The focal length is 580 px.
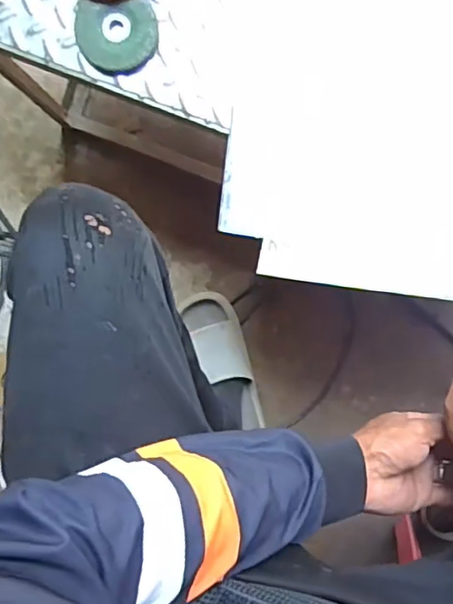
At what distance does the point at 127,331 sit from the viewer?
1.412ft

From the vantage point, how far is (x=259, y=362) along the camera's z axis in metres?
0.91

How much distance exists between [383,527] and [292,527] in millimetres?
500

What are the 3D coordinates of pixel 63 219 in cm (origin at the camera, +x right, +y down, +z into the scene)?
(-11.4, -5.6, 44.2)

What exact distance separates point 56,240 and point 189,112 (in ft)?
0.89

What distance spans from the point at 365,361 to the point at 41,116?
0.64 metres

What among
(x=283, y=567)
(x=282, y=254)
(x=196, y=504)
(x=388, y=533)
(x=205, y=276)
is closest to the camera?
(x=196, y=504)

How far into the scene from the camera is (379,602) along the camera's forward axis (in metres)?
0.39

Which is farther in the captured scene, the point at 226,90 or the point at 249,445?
the point at 226,90

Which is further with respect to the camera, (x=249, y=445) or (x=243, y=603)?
(x=249, y=445)

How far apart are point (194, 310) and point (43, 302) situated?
0.46 metres

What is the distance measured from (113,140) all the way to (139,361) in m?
0.59

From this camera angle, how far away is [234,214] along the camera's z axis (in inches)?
25.15

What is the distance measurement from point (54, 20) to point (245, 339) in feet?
1.54

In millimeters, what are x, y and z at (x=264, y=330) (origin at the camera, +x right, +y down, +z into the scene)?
(63, 48, 913)

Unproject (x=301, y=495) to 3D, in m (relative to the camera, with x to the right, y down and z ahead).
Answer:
(0.055, 0.143, 0.409)

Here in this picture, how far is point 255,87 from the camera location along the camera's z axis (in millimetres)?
639

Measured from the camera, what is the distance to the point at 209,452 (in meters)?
0.42

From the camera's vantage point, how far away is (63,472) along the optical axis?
390mm

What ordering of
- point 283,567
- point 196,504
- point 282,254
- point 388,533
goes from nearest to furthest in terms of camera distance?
point 196,504
point 283,567
point 282,254
point 388,533

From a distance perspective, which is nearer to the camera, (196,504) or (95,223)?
(196,504)

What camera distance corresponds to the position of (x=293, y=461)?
424 mm

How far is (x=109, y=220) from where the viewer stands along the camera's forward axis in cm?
44.8
